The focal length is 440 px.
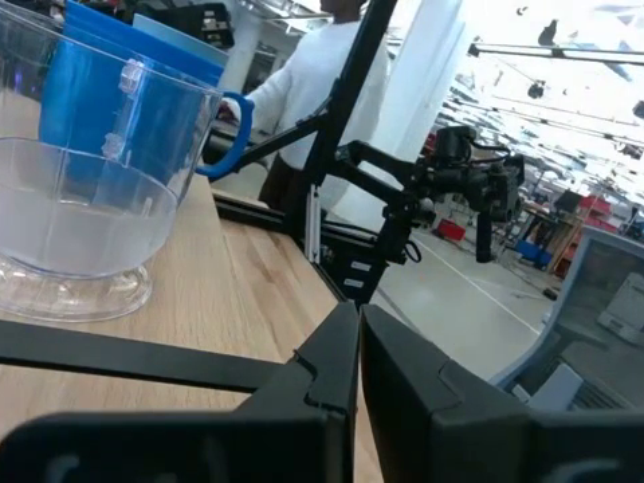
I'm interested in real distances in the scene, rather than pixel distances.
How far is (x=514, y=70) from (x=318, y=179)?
4.78m

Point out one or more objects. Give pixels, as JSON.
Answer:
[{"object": "glass mug", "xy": [74, 188]}]

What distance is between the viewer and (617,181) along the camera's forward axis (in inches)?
173.83

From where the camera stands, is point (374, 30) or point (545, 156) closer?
point (374, 30)

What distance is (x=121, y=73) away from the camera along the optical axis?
0.21 meters

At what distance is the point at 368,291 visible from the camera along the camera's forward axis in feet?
3.23

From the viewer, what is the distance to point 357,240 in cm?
89.9

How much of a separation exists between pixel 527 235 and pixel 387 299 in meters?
2.94

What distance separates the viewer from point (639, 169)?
4.30 metres

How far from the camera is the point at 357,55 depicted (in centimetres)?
70.9

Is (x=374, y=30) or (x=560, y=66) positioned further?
(x=560, y=66)

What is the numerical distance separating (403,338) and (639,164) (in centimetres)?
530.0

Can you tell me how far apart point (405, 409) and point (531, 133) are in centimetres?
536.7

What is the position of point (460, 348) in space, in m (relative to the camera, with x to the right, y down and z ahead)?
(0.721, 0.555, 2.254)

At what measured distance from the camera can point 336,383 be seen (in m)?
0.07

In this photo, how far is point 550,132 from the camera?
4.68m

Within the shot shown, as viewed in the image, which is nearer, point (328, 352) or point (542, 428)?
point (542, 428)

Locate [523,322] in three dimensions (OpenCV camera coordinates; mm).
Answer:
(1400, 564, 3005)
